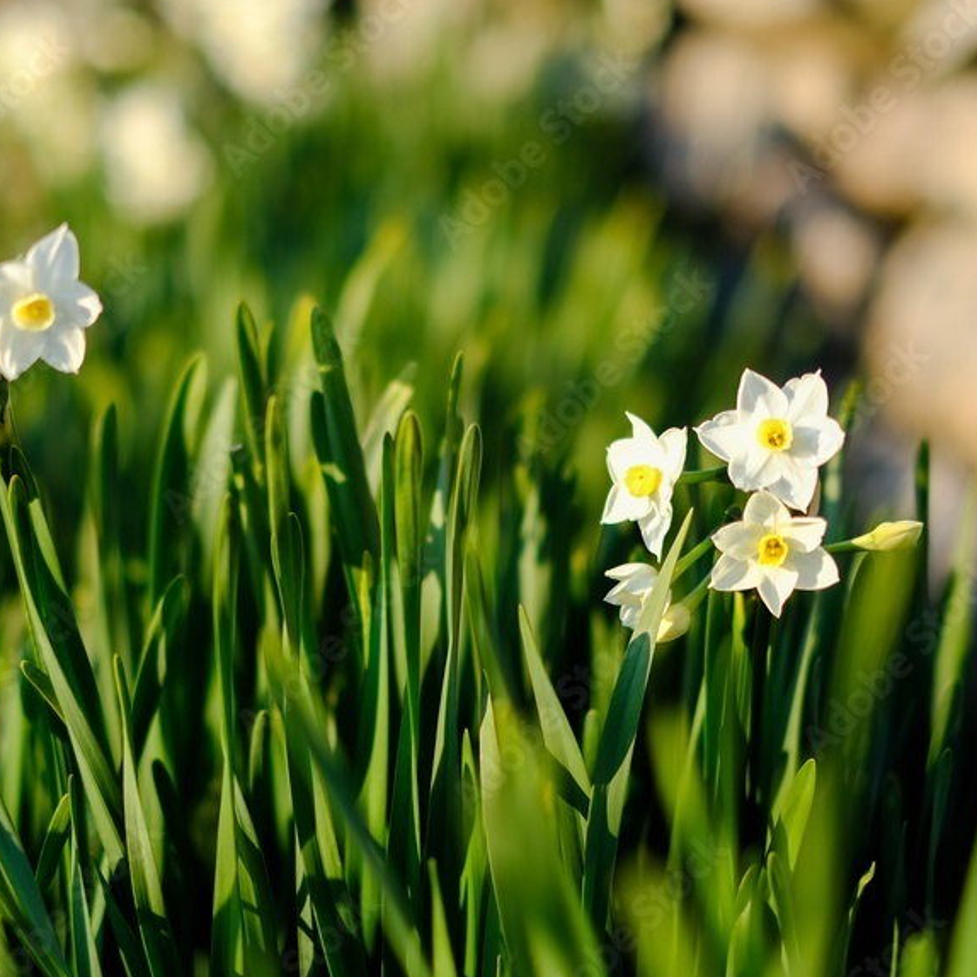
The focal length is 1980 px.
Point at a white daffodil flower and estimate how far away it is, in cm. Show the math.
Position in the image: (36, 307)
Endpoints: (11, 378), (65, 225)
Span in pixels = √((65 - 11)² + (378 - 225)²) = 162 px
Real span ≈ 3.8 cm
Distance from the camera = focal length × real span / span in pixels = 1980 × 3.8 / 162 = 46.4 cm
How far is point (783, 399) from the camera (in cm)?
45.0
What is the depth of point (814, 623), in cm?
48.3
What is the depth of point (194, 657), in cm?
49.6
